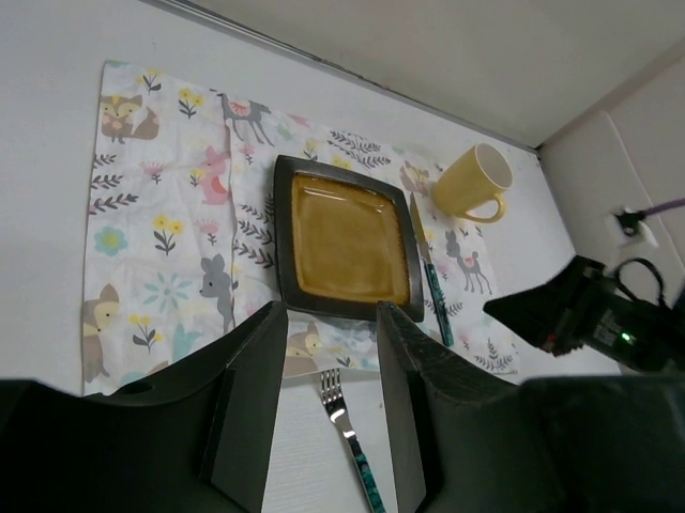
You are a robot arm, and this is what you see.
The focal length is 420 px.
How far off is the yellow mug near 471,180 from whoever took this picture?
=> 59.2 cm.
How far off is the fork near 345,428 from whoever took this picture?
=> 41.9 cm.
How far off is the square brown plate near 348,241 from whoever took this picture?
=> 51.5 cm.
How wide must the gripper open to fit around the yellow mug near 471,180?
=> 11.6 cm.
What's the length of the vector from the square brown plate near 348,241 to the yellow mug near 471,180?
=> 21.2 cm.
